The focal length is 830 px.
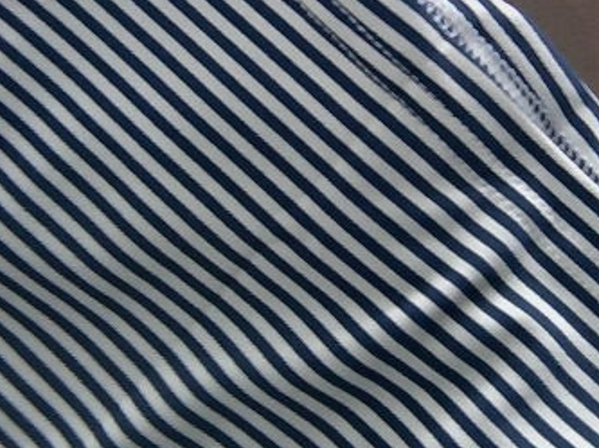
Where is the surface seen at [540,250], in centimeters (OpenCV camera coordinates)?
(6.0, 0.7, 20.5)

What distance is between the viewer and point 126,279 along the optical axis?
211 millimetres

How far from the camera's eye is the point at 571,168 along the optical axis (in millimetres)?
202

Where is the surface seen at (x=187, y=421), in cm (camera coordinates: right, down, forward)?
(-2.7, 4.9, 20.8)

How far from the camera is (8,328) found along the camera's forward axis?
213 mm

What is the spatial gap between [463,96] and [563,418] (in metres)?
0.082

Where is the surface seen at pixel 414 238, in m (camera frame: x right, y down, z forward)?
(0.028, 0.004, 0.205)

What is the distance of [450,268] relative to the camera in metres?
0.204

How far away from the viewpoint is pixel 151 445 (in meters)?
0.208

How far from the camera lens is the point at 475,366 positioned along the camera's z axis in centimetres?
20.6

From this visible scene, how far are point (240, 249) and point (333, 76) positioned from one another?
4.9cm

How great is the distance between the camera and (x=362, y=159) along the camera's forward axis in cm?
20.4

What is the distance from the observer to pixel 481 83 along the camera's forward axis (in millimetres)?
198

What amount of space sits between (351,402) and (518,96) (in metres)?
0.086

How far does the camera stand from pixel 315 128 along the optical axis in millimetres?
206

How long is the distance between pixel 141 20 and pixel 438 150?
82 millimetres

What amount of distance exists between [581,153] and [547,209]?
17 mm

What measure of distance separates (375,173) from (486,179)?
27 millimetres
